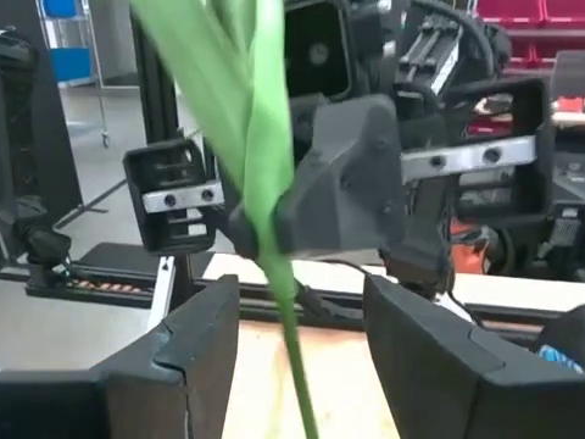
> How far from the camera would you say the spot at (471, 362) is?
approx. 6.3 cm
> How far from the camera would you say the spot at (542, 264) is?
approx. 208.2 cm
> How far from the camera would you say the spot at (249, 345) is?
approx. 56.7 cm
